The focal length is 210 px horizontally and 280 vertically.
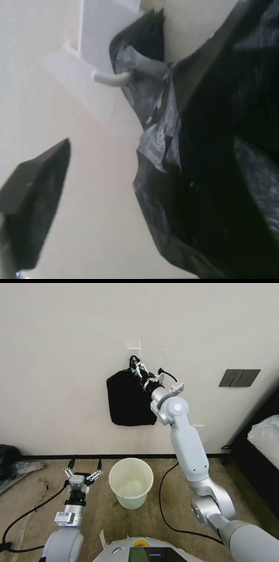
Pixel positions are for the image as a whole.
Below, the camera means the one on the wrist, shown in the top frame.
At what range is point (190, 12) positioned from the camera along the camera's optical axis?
143mm

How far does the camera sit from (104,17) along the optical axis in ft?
0.51

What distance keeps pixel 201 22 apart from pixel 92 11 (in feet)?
0.26

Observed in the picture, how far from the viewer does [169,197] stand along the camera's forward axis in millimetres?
108

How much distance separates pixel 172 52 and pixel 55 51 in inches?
4.83

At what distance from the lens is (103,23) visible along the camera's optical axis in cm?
15.7

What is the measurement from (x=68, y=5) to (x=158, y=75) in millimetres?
100

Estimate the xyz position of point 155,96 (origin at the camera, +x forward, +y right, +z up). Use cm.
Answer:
(14.5, 1.1, 2.2)

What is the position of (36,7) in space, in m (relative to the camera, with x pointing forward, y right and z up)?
(0.192, -0.098, 0.094)

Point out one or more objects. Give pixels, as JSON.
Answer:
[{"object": "white hook", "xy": [110, 77]}]

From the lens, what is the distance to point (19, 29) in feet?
0.69

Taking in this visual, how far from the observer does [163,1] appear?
0.474 feet

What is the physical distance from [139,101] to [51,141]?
173 mm

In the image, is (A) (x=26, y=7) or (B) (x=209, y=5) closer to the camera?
(B) (x=209, y=5)

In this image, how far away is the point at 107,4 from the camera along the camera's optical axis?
0.486 ft

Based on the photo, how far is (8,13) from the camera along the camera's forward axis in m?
0.21
